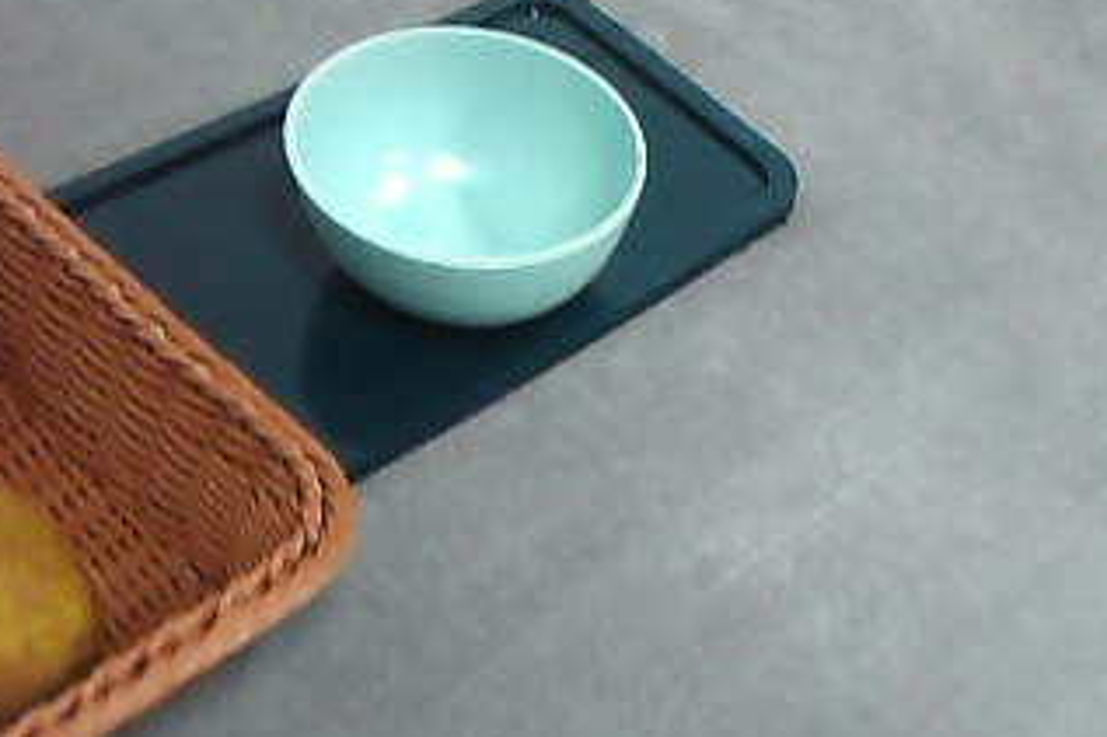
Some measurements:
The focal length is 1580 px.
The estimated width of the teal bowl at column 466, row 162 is 12 centimeters.
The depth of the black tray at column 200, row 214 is 58 centimeters.
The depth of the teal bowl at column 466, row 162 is 60 centimeters.
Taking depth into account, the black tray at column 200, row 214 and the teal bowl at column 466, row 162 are 10 centimeters apart.
